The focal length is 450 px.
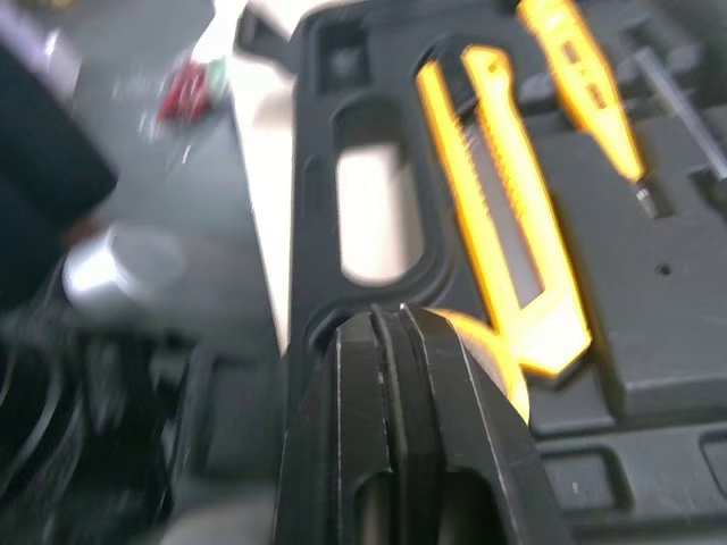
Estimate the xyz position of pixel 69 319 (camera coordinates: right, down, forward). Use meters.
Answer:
(-0.177, 0.027, 0.263)

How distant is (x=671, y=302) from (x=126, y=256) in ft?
1.028

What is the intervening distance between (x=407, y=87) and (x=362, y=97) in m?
0.018

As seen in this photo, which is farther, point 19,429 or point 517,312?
point 19,429

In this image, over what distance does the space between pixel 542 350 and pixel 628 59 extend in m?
0.123

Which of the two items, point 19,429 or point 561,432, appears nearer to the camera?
point 561,432

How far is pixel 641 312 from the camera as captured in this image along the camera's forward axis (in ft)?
0.369

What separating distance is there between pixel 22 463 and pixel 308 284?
0.590 ft

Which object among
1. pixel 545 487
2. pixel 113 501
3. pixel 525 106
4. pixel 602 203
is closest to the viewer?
pixel 545 487

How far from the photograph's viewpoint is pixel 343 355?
72 millimetres

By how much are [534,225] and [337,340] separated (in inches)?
3.31

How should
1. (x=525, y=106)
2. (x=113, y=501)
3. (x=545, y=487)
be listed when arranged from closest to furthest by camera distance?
1. (x=545, y=487)
2. (x=525, y=106)
3. (x=113, y=501)

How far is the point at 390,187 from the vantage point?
18.2cm

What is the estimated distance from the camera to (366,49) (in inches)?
7.83

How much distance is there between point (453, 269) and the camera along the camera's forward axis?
12.8 cm

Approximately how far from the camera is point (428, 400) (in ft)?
0.211

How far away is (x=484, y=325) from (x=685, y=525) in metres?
0.063

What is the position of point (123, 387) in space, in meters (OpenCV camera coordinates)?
(-0.139, 0.065, 0.252)

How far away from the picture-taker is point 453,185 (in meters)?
0.147

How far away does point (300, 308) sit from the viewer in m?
0.124

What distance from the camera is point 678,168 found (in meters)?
0.133

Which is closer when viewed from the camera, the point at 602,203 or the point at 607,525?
the point at 607,525

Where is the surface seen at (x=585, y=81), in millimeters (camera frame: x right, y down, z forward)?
(81, -71, 162)
